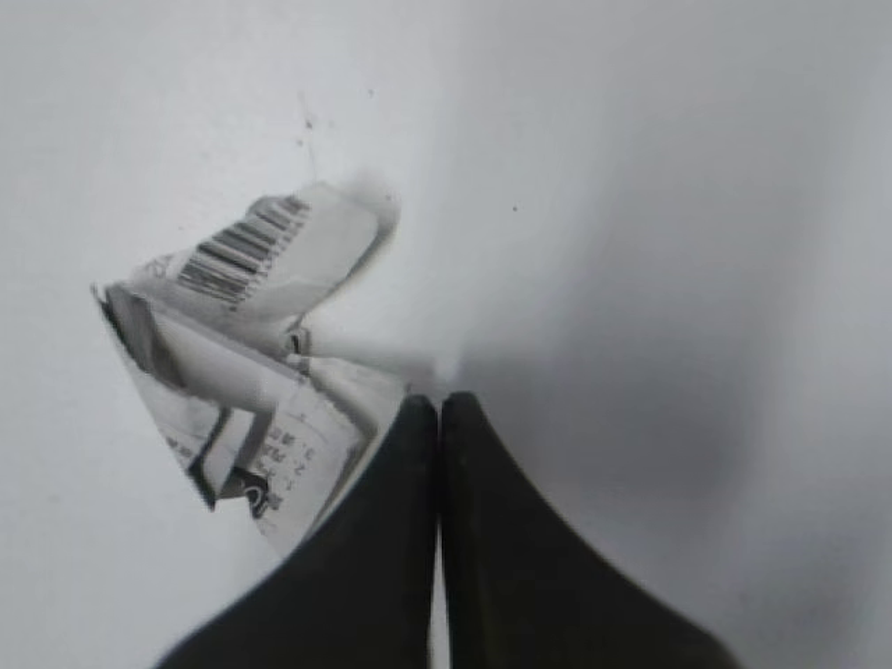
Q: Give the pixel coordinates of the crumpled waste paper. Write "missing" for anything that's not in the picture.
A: (239, 361)
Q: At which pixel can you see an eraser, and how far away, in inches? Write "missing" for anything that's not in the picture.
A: missing
